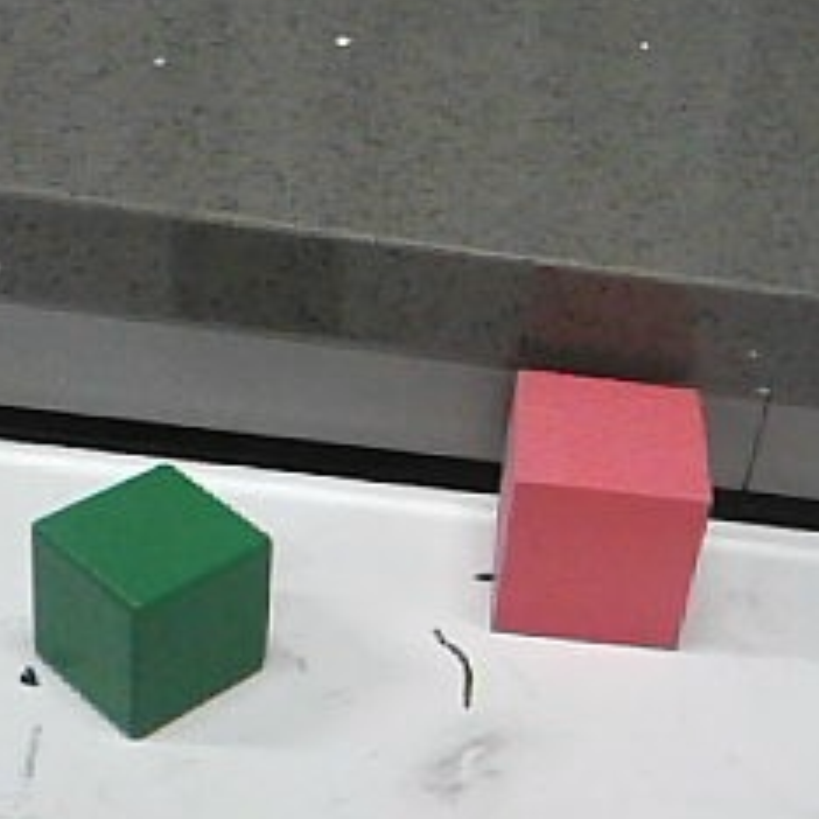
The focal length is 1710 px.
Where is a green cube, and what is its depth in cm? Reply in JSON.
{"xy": [148, 568], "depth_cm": 46.6}
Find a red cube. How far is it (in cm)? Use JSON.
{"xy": [607, 481], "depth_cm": 50.6}
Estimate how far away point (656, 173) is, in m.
0.604
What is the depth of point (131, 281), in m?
0.553
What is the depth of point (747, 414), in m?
0.576
